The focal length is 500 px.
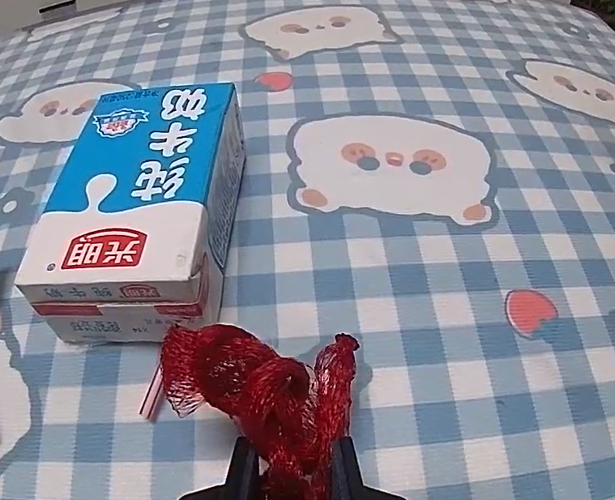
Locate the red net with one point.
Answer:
(287,404)

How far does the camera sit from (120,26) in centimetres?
36.6

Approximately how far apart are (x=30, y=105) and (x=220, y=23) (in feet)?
0.496

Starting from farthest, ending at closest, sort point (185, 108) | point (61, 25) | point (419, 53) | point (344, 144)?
point (61, 25), point (419, 53), point (344, 144), point (185, 108)

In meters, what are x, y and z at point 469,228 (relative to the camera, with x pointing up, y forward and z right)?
(0.011, 0.213, 0.071)

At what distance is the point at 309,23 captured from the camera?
34.4cm

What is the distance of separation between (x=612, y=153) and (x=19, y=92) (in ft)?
1.299

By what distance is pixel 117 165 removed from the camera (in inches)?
7.16

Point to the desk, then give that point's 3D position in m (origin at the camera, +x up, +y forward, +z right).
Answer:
(530, 291), at (-0.014, 0.191, 0.092)

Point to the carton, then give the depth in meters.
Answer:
[141,210], 0.165 meters

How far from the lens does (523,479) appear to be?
0.143 m

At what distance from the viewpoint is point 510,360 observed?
17.1 centimetres

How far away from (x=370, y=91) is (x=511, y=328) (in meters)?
0.164

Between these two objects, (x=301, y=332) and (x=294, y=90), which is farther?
(x=294, y=90)

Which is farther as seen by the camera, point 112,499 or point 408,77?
point 408,77

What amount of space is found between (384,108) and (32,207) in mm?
195

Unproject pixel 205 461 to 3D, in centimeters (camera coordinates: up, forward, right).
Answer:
(-6.8, 15.0, -3.3)

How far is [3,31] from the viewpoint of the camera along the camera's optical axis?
1.161 meters

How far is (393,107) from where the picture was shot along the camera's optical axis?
0.887 ft

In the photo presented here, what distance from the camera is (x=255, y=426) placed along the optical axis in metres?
0.112
